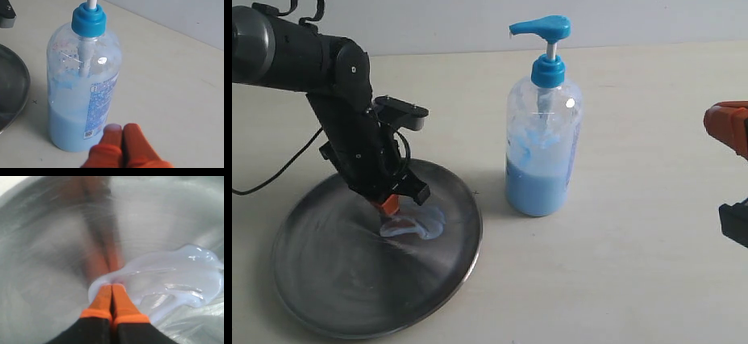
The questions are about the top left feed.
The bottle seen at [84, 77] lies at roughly 26.9 cm from the camera.
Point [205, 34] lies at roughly 60.7 cm from the camera.
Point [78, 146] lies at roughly 36.8 cm from the camera.
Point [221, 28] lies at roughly 58.0 cm from the camera.
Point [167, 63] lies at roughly 55.2 cm from the camera.
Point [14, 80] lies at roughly 44.3 cm from the camera.
